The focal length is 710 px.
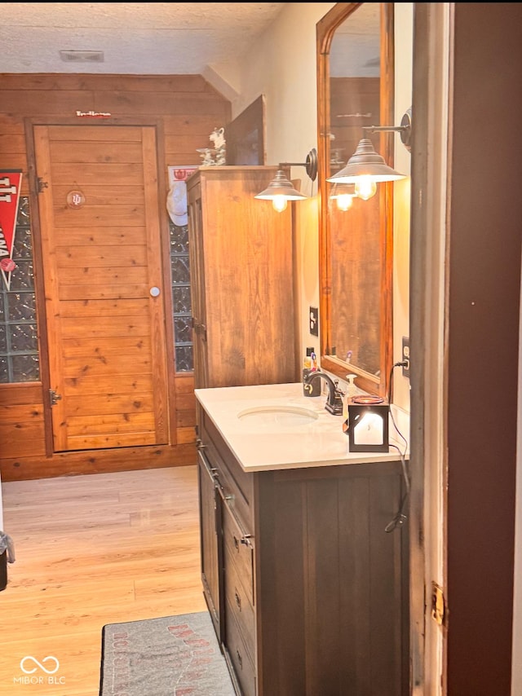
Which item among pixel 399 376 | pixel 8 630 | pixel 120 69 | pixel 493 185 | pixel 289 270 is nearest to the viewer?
pixel 493 185

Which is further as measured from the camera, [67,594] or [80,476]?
[80,476]

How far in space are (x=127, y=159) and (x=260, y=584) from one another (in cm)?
338

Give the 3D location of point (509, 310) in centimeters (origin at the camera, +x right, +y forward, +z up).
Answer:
(35, 99, 5)

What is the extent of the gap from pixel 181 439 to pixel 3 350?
1.28m

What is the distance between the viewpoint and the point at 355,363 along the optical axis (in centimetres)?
248

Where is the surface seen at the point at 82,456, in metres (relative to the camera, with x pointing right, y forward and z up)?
(-1.17, 4.66, -0.71)

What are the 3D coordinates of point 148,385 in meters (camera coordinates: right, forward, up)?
(-0.75, 4.70, -0.25)

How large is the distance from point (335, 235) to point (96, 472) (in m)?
2.77

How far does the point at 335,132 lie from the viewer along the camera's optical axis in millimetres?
2547

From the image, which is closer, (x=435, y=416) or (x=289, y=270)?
(x=435, y=416)

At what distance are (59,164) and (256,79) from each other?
147cm

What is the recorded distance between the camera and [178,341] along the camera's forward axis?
15.5ft

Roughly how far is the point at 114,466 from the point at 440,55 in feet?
13.6

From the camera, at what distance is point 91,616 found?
9.23ft

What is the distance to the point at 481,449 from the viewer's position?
3.29 ft

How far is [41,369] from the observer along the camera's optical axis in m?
4.57

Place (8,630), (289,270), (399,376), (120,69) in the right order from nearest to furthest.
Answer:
1. (399,376)
2. (8,630)
3. (289,270)
4. (120,69)

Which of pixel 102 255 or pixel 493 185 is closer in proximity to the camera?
pixel 493 185

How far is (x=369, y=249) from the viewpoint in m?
2.30

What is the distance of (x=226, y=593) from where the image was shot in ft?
7.80

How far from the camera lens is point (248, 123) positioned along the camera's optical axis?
3.84m

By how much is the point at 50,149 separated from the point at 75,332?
116 cm
